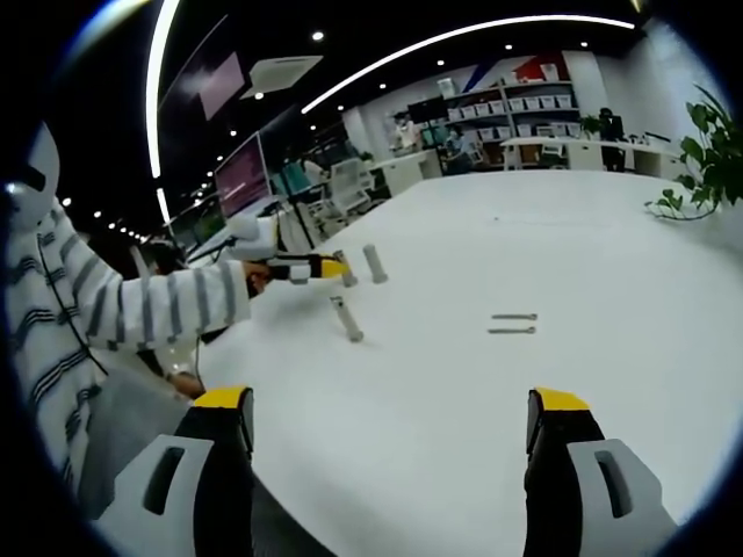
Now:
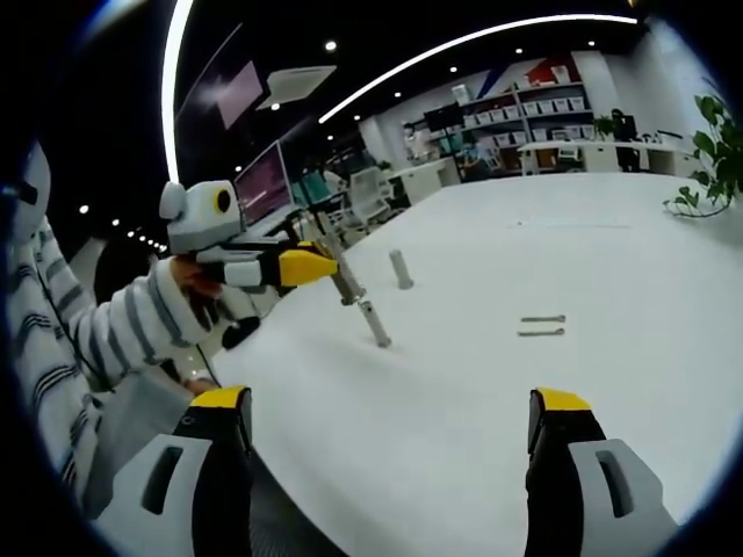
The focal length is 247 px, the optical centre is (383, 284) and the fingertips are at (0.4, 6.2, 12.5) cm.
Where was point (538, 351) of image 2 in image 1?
[509, 348]
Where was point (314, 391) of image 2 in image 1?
[289, 384]
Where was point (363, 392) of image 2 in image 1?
[336, 386]
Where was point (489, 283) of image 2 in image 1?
[462, 279]
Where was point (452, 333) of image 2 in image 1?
[423, 329]
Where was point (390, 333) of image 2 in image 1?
[362, 328]
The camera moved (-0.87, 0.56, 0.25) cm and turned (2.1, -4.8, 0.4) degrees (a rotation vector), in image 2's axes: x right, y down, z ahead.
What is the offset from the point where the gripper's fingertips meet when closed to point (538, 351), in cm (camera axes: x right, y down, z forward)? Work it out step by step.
Same point in image 1: (509, 348)
Lens distortion: too large to triangulate
Estimated depth: about 20.0 cm
Right of the camera: about 15.1 cm
Down from the camera: about 6.5 cm
Offset = (right, down, depth) - fingertips = (15.1, 6.5, 20.0) - (0.4, 6.2, 12.5) = (14.7, 0.3, 7.5) cm
Is that point where the fingertips would close? no
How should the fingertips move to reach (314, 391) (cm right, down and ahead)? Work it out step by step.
Same point in image 1: (289, 384)
Lens distortion: too large to triangulate
Estimated depth: about 26.9 cm
Right of the camera: about -8.3 cm
Down from the camera: about 12.9 cm
Offset = (right, down, depth) - fingertips = (-8.3, 12.9, 26.9) - (0.4, 6.2, 12.5) = (-8.7, 6.7, 14.4) cm
Is that point where the fingertips would close? no
